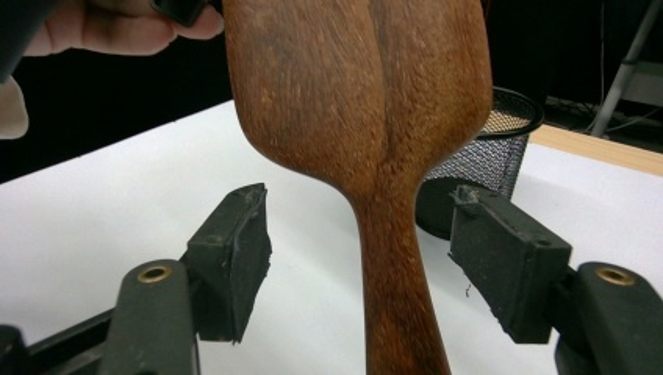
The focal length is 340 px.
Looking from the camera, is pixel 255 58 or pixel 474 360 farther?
pixel 474 360

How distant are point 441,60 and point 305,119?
0.141 ft

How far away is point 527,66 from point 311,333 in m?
1.65

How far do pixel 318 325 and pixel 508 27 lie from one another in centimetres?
168.0

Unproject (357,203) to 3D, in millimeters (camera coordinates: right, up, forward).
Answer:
(8, -5, 99)

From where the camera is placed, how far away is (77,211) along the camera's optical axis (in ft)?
1.10

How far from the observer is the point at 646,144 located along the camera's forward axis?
1474 millimetres

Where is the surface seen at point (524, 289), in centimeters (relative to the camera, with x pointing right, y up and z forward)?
(4.1, -2.2, 7.2)

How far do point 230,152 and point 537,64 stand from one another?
1501 millimetres

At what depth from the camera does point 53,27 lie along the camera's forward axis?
15.8 centimetres

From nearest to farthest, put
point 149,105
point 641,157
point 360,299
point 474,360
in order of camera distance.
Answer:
point 474,360, point 360,299, point 641,157, point 149,105

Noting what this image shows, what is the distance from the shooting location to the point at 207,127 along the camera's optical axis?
1.537 ft

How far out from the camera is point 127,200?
0.34 meters

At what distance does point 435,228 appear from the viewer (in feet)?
0.89

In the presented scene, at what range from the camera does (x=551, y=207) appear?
0.960 feet

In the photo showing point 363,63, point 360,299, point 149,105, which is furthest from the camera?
point 149,105

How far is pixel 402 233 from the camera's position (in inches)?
3.80

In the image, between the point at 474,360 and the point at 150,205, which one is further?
the point at 150,205

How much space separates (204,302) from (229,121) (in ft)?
1.45

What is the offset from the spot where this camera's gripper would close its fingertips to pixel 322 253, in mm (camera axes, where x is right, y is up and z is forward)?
(-15, -46, 157)

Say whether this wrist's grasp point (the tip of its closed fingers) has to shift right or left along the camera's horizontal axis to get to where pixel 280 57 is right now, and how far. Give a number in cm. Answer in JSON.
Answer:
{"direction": "left", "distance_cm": 2.3}

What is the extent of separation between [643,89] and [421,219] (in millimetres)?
1537

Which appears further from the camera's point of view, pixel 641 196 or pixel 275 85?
pixel 641 196

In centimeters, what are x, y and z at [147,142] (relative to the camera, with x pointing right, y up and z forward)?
(-24.0, 5.8, 44.3)

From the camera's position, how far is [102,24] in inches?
6.43

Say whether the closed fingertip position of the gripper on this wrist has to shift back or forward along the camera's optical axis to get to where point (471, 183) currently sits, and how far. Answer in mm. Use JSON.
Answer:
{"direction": "forward", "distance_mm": 122}

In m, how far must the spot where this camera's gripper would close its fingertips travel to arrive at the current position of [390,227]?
0.02
